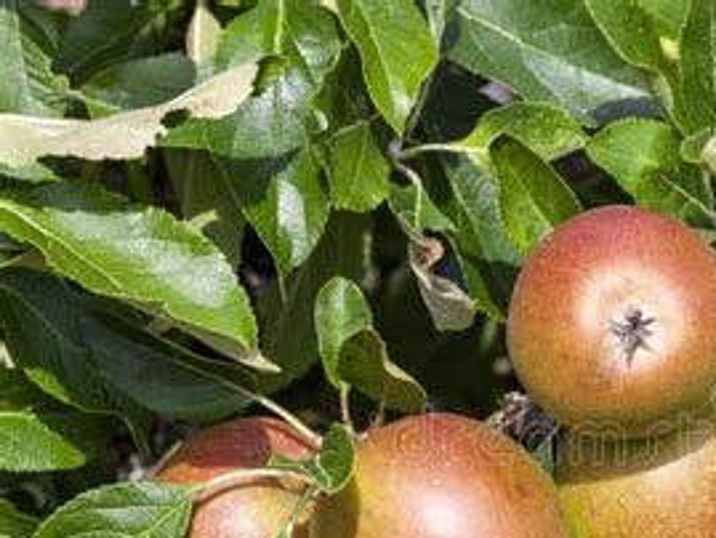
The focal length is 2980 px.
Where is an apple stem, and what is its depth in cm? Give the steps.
Position in the image: (246, 480)
Opposite edges: (198, 488), (310, 478)
Size in pixels = √((310 - 198)² + (488 - 478)²) = 112 px
Real size ≈ 2.9 cm
Distance = focal length · real size / size in pixels = 2980 · 2.9 / 112 = 77.2 cm
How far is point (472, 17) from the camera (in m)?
0.848
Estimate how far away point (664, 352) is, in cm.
72.9
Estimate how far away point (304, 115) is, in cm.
79.4
